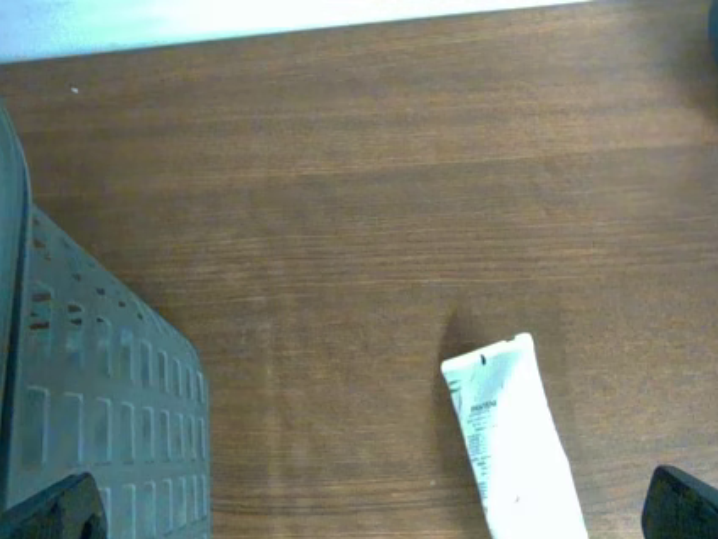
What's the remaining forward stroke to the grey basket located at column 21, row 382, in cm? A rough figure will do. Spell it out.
Five centimetres

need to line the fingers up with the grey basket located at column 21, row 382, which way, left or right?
Left

